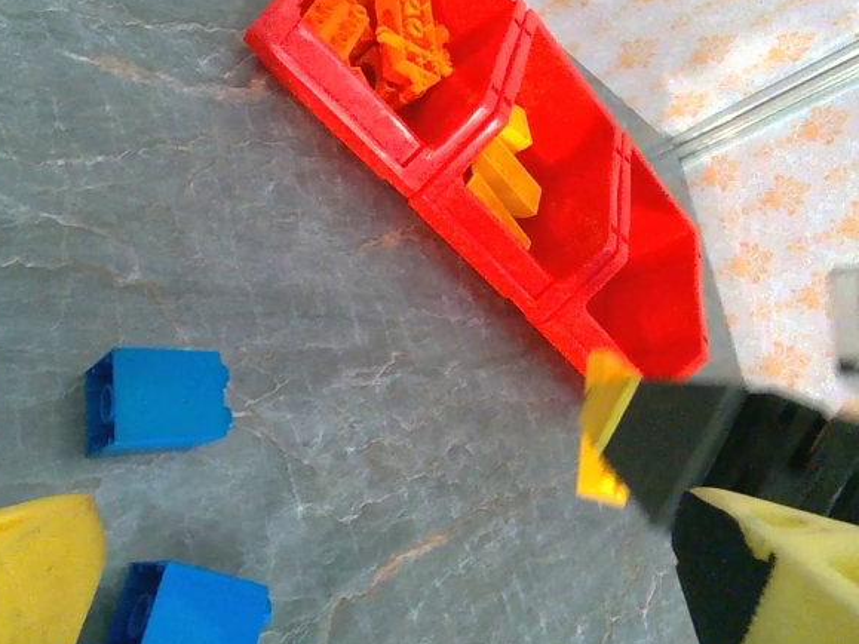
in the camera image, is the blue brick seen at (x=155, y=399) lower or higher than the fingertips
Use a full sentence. In the camera image, the blue brick seen at (x=155, y=399) appears higher than the fingertips.
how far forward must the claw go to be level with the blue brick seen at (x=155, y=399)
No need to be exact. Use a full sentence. Looking down the gripper's axis, the fingertips are behind the blue brick seen at (x=155, y=399) by 9 centimetres.
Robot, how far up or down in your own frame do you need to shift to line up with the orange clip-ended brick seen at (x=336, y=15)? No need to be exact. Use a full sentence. Seen from the wrist camera, the orange clip-ended brick seen at (x=336, y=15) sits off the gripper axis vertically, at 8 centimetres up.
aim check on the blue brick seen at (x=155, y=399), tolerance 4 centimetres Nope
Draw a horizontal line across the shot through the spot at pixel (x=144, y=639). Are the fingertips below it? Nope.
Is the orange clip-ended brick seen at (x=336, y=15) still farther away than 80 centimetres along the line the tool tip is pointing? Nope
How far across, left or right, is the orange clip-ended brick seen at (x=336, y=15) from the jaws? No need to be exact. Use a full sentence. The sideways correction needed to align the end effector with the orange clip-ended brick seen at (x=336, y=15) is 3 centimetres left.
